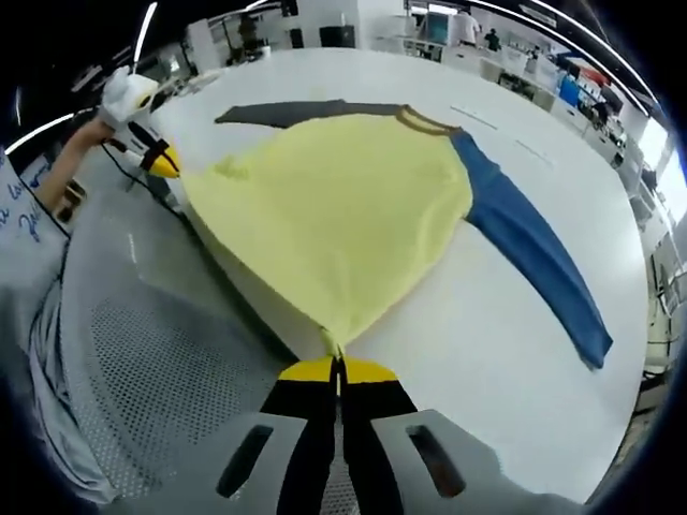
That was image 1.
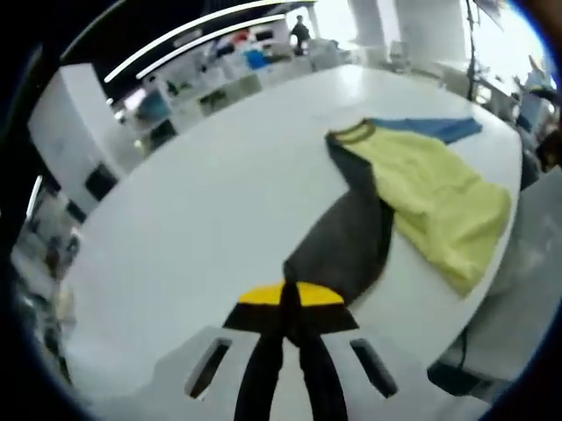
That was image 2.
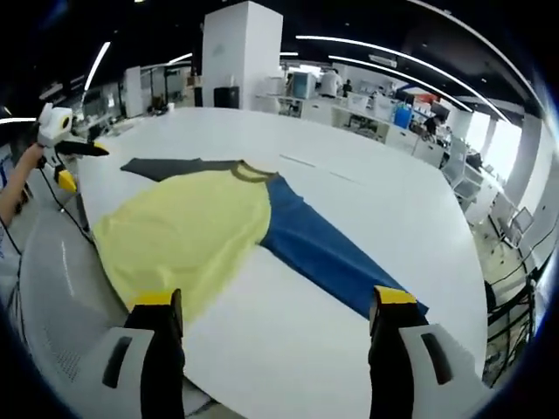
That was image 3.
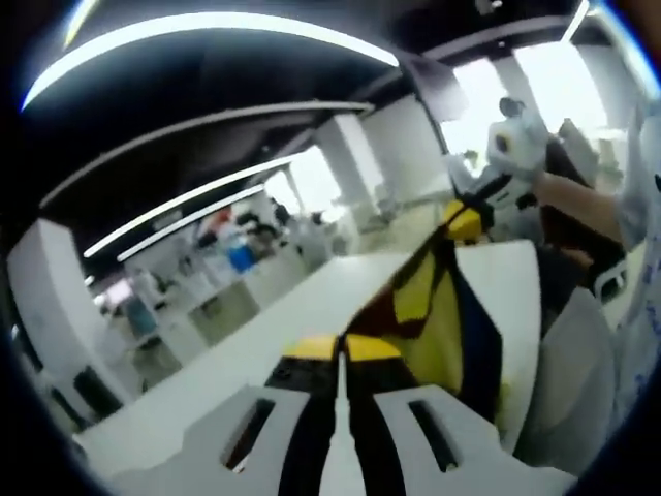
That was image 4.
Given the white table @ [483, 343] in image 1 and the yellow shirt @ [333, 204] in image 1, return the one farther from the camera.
The yellow shirt

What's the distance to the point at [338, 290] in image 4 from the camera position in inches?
Approx. 39.6 inches

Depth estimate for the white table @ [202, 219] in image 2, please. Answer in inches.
Approx. 14.1 inches

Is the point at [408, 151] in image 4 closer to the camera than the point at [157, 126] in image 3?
No

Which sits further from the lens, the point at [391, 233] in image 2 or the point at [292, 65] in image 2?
The point at [292, 65] in image 2

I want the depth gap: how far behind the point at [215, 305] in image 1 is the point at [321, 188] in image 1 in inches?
Approx. 2.1 inches

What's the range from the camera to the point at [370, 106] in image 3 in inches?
Approx. 75.2 inches

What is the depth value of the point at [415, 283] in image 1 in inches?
Approx. 8.3 inches

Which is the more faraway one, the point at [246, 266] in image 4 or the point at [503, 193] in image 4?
The point at [246, 266] in image 4

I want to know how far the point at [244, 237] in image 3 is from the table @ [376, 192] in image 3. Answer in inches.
Approx. 15.0 inches

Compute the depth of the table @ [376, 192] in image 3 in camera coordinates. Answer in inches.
Approx. 18.3 inches

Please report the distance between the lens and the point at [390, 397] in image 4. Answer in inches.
Approx. 2.2 inches

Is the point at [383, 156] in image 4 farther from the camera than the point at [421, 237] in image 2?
Yes

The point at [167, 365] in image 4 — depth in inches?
Approx. 85.6 inches

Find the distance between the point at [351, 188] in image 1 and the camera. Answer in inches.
Approx. 10.6 inches

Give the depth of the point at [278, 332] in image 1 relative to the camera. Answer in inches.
Approx. 7.7 inches

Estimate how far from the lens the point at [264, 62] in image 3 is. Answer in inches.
Approx. 93.8 inches

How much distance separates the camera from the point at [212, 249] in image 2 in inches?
Approx. 12.0 inches

